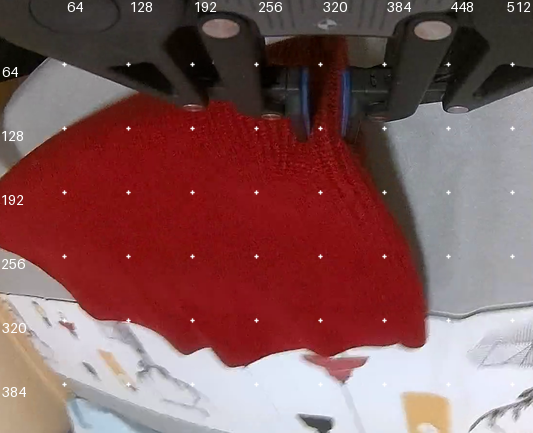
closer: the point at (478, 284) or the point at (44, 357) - the point at (478, 284)
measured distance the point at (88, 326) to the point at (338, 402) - 50.0 centimeters
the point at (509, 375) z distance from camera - 28.7 centimeters
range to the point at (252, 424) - 55.1 centimeters
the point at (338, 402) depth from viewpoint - 41.8 centimeters
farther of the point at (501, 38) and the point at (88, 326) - the point at (88, 326)
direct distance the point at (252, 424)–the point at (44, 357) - 80.5 centimeters
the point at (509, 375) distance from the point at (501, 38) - 37.3 centimeters
